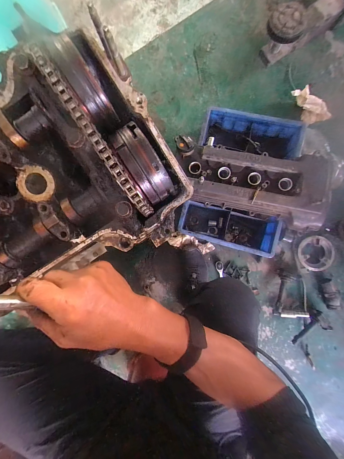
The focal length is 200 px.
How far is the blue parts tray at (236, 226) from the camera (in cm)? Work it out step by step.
Edge pixels: (180, 215), (279, 240)
Actual size ≈ 35.2 cm
Size in the image = √((279 - 180)² + (240 - 215)²) = 102 px
Depth = focal length · actual size / size in the image = 200 · 35.2 / 102 = 69.0 cm
